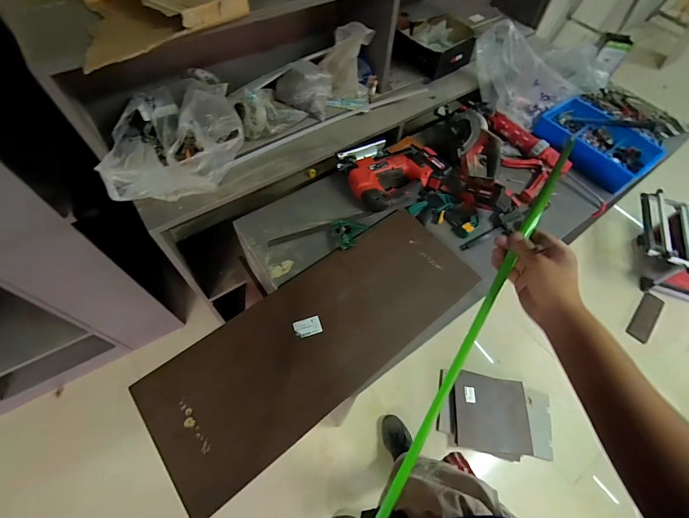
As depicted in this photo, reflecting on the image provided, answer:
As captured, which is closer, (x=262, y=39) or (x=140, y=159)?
(x=140, y=159)

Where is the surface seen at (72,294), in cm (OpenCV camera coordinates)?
(-86.2, 11.2, 105.4)

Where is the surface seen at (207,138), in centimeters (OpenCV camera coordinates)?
(-33.9, -29.9, 82.3)

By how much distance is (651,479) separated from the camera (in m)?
0.33

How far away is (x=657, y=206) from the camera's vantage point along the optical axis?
5.574 feet

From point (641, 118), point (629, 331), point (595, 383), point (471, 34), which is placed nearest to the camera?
point (595, 383)

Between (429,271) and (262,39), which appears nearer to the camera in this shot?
(429,271)

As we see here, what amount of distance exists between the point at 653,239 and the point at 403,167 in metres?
1.50

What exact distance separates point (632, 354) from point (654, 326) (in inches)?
8.45

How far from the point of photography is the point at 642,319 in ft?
5.88

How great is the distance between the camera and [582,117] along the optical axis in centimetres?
118.7

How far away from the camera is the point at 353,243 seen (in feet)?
2.99

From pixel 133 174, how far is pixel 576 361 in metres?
0.78

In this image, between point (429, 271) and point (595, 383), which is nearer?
point (595, 383)

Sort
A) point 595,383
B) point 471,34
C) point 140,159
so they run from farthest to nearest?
1. point 471,34
2. point 140,159
3. point 595,383

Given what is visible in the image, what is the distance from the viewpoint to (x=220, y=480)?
2.077 feet

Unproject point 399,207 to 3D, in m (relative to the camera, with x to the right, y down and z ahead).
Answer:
(0.161, -0.148, 0.964)

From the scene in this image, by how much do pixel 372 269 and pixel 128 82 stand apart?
2.640ft

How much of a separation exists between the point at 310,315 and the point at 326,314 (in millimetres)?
42

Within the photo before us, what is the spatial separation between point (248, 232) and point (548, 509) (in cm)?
154.2

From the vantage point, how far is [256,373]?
2.463ft

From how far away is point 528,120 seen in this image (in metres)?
1.16

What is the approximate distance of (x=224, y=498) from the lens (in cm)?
62.0
